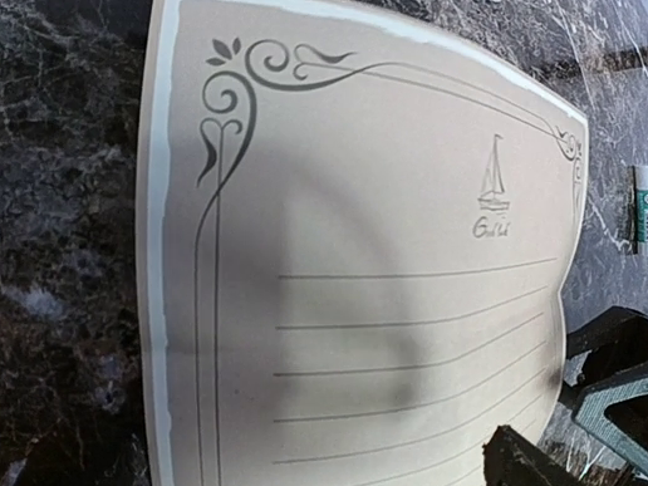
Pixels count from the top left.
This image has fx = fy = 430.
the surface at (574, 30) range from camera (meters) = 0.25
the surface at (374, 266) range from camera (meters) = 0.11
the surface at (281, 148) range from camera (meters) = 0.10
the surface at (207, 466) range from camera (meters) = 0.10
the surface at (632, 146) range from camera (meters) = 0.34
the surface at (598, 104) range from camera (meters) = 0.27
